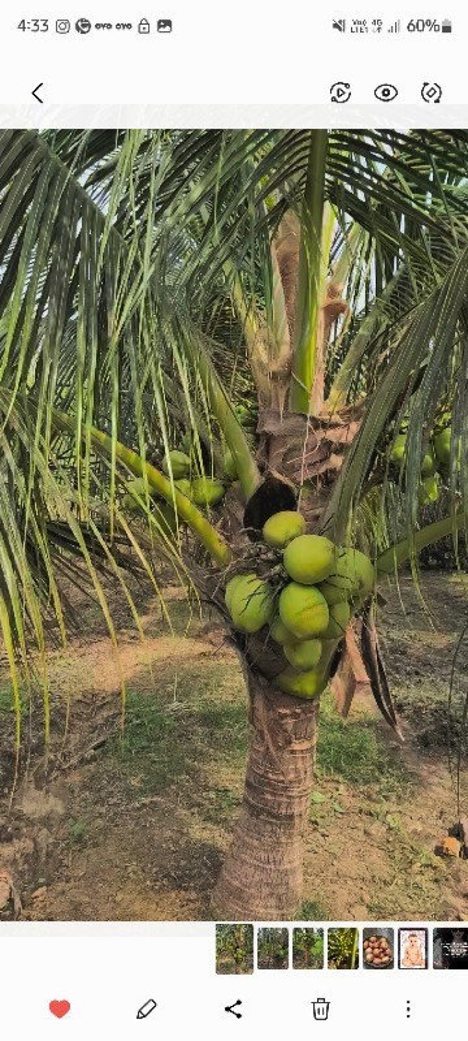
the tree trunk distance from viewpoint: 4.48 metres.
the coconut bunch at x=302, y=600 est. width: 0.49 metres.
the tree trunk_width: 0.27 metres.
